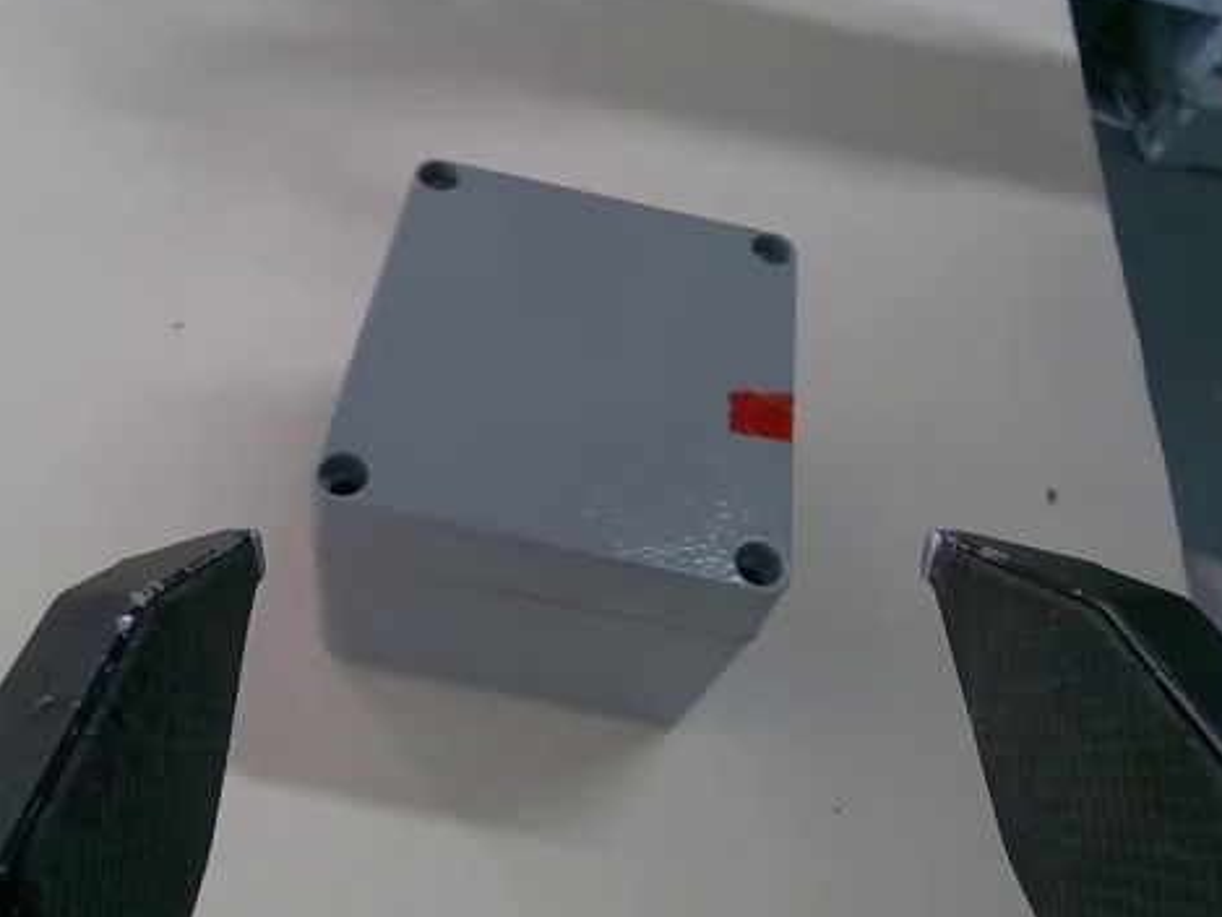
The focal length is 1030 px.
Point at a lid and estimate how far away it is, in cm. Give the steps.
Location: (564, 371)
Opposite edges: (354, 349), (789, 445)
Span in pixels = √((789 - 354)² + (445 - 349)²) = 445 px
Actual span ≈ 7.0 cm
Depth = focal length · actual span / span in pixels = 1030 · 7.0 / 445 = 16.2 cm
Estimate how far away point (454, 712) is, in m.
0.19
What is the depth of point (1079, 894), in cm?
7.5
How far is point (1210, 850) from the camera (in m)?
0.06
